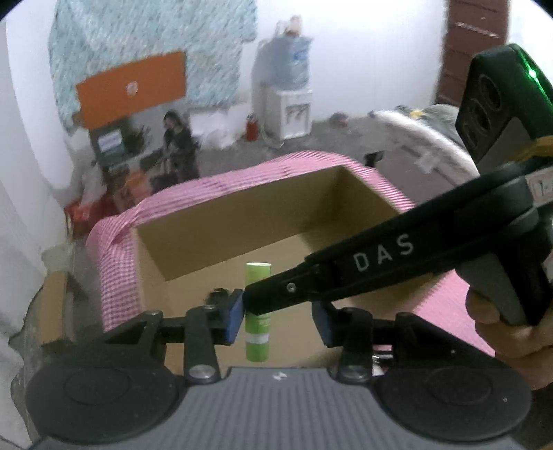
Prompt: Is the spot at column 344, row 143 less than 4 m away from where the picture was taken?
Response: Yes.

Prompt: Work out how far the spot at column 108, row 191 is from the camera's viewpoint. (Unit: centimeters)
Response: ~93.5 cm.

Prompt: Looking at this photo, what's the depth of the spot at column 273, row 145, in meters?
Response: ~1.645 m.

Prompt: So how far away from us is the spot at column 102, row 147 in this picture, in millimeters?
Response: ~806 mm.

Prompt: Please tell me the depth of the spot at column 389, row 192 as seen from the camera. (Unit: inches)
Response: ~19.4 in.

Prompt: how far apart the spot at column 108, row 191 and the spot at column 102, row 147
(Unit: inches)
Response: ~8.2 in.

